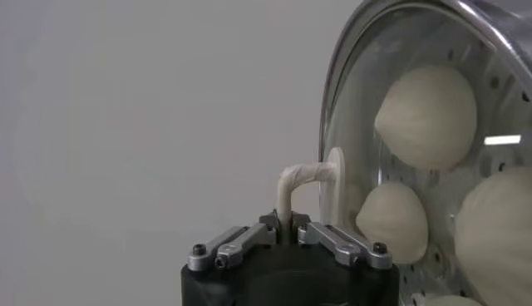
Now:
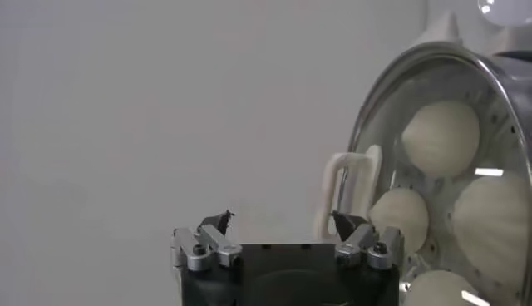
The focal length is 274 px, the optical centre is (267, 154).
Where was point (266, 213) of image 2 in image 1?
[252, 224]
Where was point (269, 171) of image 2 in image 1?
[246, 178]
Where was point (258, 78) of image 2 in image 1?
[212, 76]
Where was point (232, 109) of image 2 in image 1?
[190, 117]
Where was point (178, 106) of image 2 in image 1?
[129, 126]
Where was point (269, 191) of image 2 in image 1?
[251, 200]
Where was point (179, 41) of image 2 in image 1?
[115, 53]
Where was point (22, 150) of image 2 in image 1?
out of view
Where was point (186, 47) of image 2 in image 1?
[123, 58]
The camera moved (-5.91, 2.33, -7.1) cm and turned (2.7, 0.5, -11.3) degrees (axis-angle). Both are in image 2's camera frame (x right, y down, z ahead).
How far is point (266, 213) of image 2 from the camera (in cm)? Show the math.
Same point in image 1: (252, 224)
Lens distortion: small
With the camera's turn undone = (252, 224) rotated by (-2.7, -0.5, 11.3) degrees = (235, 233)
Shift in x = 235 − 266 = -31 px
Pixels from centre = 235 − 267 = -32 px
Depth = (focal length × move right − pixels from centre × move ahead) ÷ shift = (274 × (-5.91) − (-32) × (-7.1)) ÷ (-31) = (-1619.34 − 227.2) ÷ (-31) = -1846.54 ÷ (-31) = 59.6 cm
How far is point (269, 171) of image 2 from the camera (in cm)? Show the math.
Same point in image 1: (246, 178)
Lens distortion: small
With the camera's turn undone = (246, 178) rotated by (-2.7, -0.5, 11.3) degrees = (238, 186)
Shift in x = 238 − 269 = -31 px
Pixels from centre = 238 − 267 = -29 px
Depth = (focal length × move right − pixels from centre × move ahead) ÷ shift = (274 × (-5.91) − (-29) × (-7.1)) ÷ (-31) = (-1619.34 − 205.9) ÷ (-31) = -1825.24 ÷ (-31) = 58.9 cm
